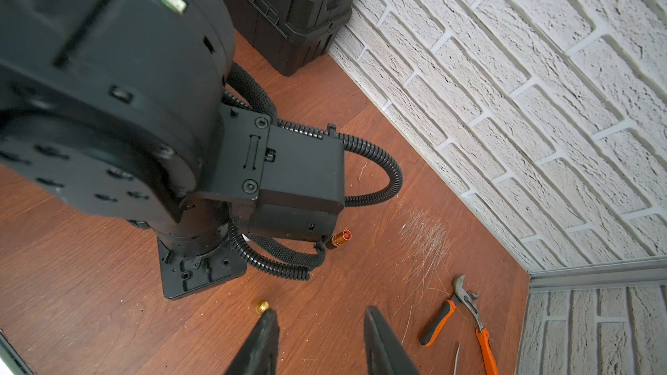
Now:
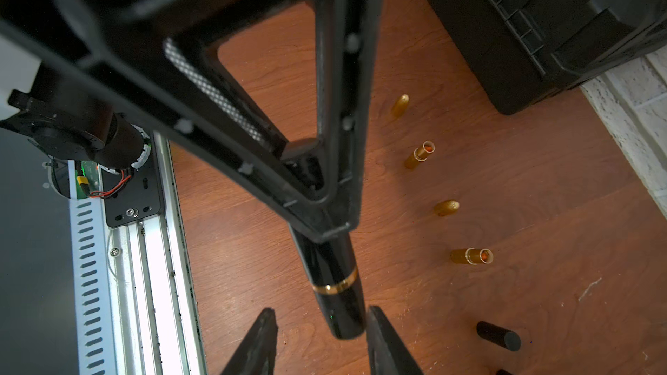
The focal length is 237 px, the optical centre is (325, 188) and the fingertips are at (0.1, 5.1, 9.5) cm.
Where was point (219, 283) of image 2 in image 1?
[31, 295]
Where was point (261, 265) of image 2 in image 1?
[88, 255]
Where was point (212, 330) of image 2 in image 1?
[38, 345]
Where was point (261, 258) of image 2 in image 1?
[84, 249]
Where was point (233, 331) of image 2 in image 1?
[71, 331]
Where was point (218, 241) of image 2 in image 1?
[13, 254]
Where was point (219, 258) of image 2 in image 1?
[22, 270]
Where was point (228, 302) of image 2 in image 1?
[52, 308]
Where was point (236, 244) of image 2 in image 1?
[43, 248]
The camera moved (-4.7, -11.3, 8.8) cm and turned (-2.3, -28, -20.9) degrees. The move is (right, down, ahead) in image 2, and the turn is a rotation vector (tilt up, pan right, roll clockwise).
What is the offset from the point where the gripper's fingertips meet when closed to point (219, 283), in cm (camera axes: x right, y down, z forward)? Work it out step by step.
Same point in image 1: (31, 295)
Lens distortion: small
Corrected for the turn = (31, 295) rotated by (2.3, 28, 20.9) degrees = (214, 193)
Shift in y = 193 - 283 = -90 px
Pixels from centre = 193 - 188 = 5 px
Depth = (focal length · move down - pixels from centre · move ahead) / shift = (237 · (-11.3) - 5 · 8.8) / (-90) = (-2678.1 - 44) / (-90) = -2722.1 / (-90) = 30.2 cm
Right of the camera ≈ -13.4 cm
Down from the camera ≈ 11.3 cm
From the fingertips = (right, down, depth) - fingertips = (-13.4, 11.3, 30.2) - (0.1, 5.1, 9.5) = (-13.5, 6.2, 20.7) cm
Between the fingers? no
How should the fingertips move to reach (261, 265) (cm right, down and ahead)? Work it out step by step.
Same point in image 1: (88, 255)
Lens distortion: small
Corrected for the turn = (88, 255) rotated by (2.3, 28, 20.9) degrees = (248, 181)
Shift in y = 181 - 265 = -84 px
Pixels from centre = 181 - 188 = -7 px
Depth = (focal length · move down - pixels from centre · move ahead) / shift = (237 · (-11.3) - (-7) · 8.8) / (-84) = (-2678.1 - (-61.6)) / (-84) = -2616.5 / (-84) = 31.1 cm
Right of the camera ≈ -8.3 cm
Down from the camera ≈ 9.5 cm
From the fingertips = (right, down, depth) - fingertips = (-8.3, 9.5, 31.1) - (0.1, 5.1, 9.5) = (-8.4, 4.4, 21.6) cm
Between the fingers? no
